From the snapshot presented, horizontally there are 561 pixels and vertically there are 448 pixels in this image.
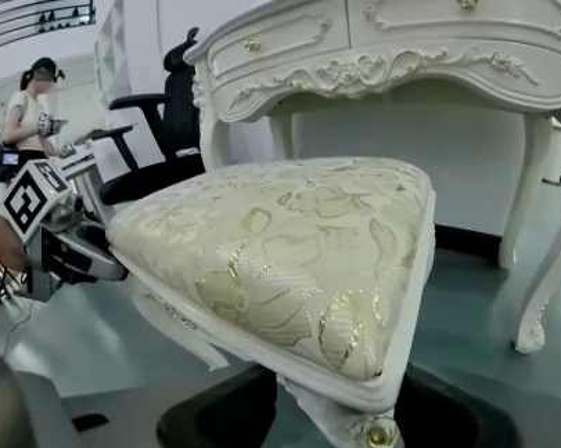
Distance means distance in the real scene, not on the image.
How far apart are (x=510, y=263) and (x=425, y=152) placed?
51.9 cm

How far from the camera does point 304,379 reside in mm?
63

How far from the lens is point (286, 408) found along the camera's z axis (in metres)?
0.34

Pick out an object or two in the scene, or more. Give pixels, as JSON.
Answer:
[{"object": "ornate white dressing table", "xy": [449, 25]}, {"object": "small gold knob", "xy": [377, 433]}]

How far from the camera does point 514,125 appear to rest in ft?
1.23

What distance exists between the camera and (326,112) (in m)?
0.79

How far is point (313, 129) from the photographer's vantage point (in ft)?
2.81

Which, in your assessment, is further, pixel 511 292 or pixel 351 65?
pixel 511 292

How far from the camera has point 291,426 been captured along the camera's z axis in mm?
298

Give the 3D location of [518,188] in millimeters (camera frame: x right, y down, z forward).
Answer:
(712, -150, 387)

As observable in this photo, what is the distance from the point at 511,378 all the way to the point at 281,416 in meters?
0.52

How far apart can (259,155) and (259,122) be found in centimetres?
16.8

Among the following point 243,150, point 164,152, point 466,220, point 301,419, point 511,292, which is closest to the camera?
point 301,419

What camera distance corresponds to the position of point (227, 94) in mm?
504

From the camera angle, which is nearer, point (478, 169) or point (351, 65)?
point (351, 65)

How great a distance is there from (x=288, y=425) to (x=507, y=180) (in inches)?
37.03

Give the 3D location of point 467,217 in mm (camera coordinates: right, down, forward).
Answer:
(676, -50, 578)

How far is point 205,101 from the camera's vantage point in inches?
23.18
